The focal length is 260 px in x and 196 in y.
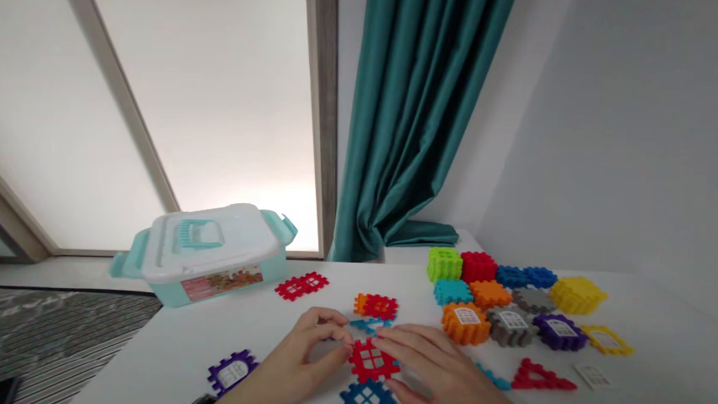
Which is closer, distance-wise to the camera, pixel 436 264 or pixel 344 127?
pixel 436 264

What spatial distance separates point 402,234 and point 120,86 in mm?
1277

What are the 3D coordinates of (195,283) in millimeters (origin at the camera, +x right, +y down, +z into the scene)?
(-261, 173, 417)

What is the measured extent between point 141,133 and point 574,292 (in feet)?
4.910

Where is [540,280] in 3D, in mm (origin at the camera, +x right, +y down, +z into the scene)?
(344, 197, 508)

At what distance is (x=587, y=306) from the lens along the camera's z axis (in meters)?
0.437

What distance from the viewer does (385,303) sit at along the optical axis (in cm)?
45.1

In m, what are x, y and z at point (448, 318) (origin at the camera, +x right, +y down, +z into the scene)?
(0.130, 0.225, 0.387)

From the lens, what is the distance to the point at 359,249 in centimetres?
123.6

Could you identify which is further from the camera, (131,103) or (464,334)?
(131,103)

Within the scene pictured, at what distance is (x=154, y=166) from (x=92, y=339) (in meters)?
0.920

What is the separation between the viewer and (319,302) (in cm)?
45.4

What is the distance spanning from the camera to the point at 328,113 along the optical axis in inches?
36.78

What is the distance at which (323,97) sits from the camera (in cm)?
90.6

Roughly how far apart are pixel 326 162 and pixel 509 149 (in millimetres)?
706

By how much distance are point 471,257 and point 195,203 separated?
61.16 inches

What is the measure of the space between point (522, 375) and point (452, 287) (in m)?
0.157

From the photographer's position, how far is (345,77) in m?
0.883

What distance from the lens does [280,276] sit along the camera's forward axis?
0.500 metres

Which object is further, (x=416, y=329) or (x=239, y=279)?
(x=239, y=279)

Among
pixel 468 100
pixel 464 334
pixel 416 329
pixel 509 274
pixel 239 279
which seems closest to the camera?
pixel 416 329

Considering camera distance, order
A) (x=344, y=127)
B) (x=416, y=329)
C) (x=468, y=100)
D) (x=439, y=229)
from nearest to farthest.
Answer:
(x=416, y=329), (x=468, y=100), (x=344, y=127), (x=439, y=229)

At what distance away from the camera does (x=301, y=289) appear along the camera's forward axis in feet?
1.568
